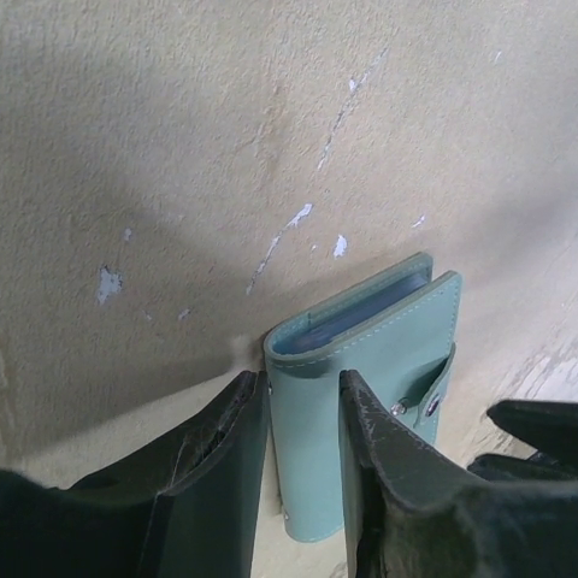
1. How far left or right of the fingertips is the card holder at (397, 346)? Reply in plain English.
Measured sideways from the fingers, the position of the card holder is 3.0 centimetres to the right.
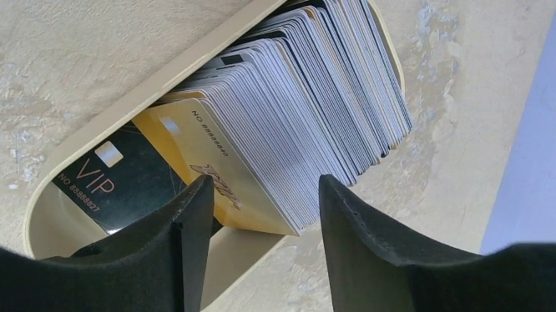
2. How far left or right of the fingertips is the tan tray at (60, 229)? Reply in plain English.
Measured sideways from the fingers, the position of the tan tray is 10.0 centimetres to the left.
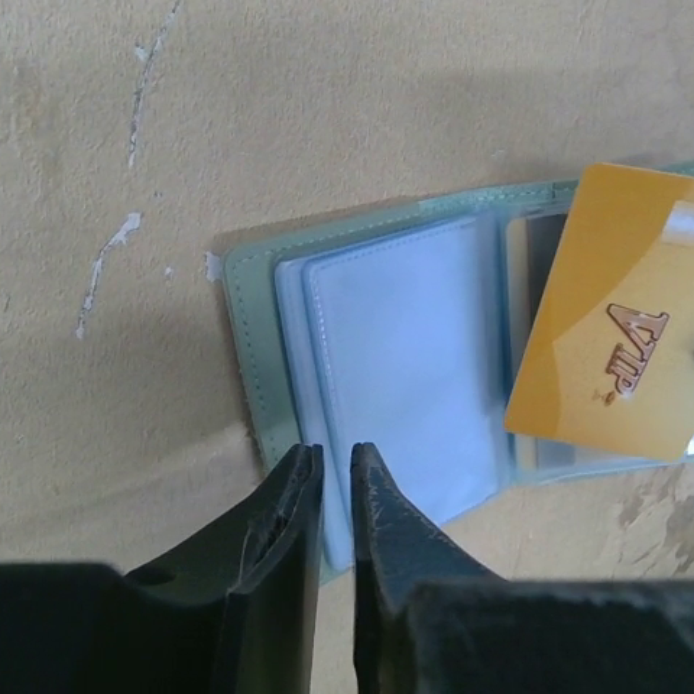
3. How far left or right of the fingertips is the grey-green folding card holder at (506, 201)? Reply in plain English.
Measured sideways from the fingers, the position of the grey-green folding card holder is 4.8 centimetres to the right.
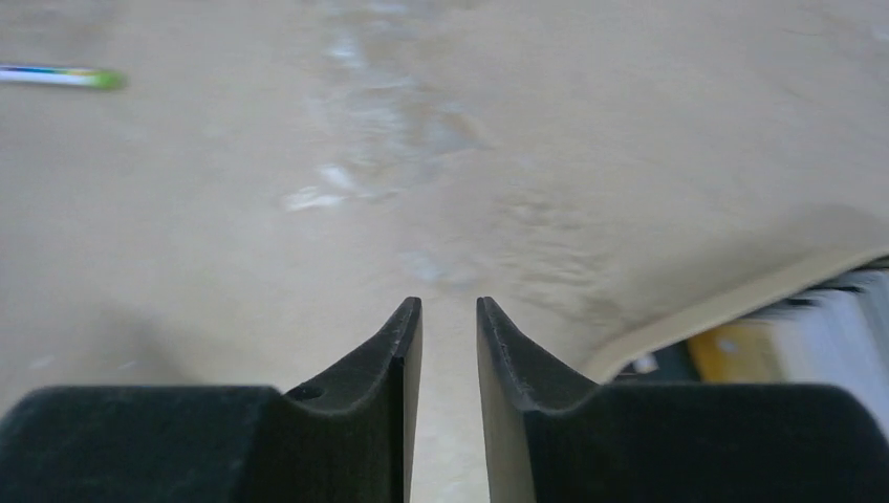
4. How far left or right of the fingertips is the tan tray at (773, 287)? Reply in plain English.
Measured sideways from the fingers, the position of the tan tray is 16.6 centimetres to the right.
